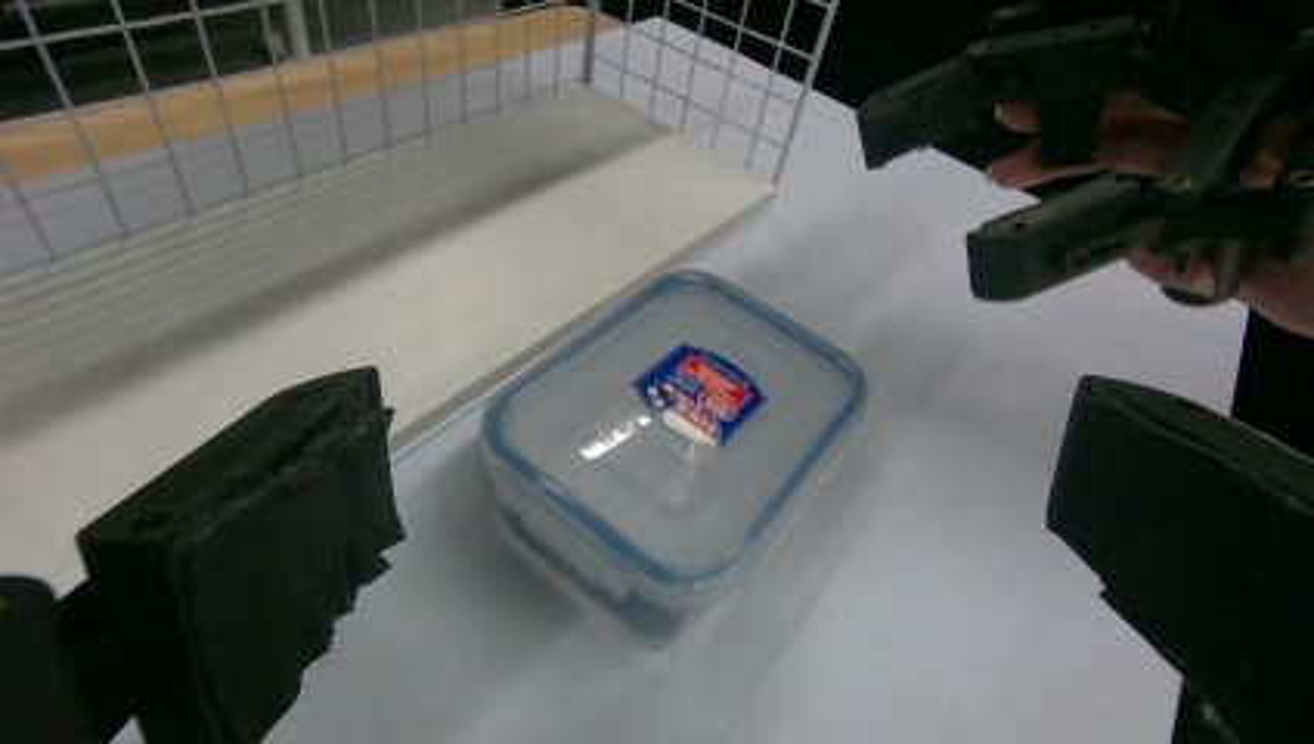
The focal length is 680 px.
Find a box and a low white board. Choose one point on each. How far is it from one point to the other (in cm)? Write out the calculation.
Box: pixel (674, 441), depth ≈ 21.0 cm
Low white board: pixel (388, 249), depth ≈ 30.2 cm
Offset across the image ≈ 14.8 cm
Depth offset = 30.2 − 21.0 = 9.2 cm
Straight-line distance = √(offset across the image² + depth offset²) = √(14.8² + 9.2²) = 17.4 cm
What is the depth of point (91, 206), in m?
0.285
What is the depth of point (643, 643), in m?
0.217
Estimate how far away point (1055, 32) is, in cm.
21.8
